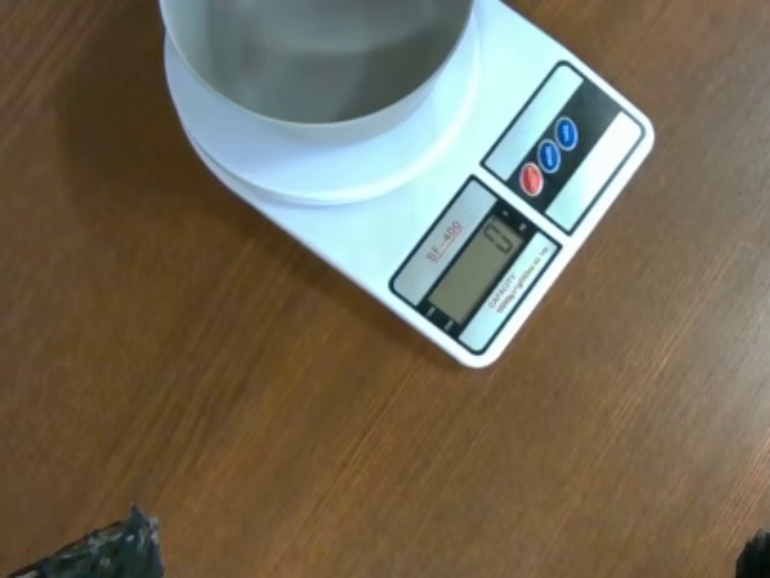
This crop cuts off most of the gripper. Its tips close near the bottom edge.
Check whether the scale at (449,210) sits less than 5.7 inches away from the jaw tips. Yes or no?
No.

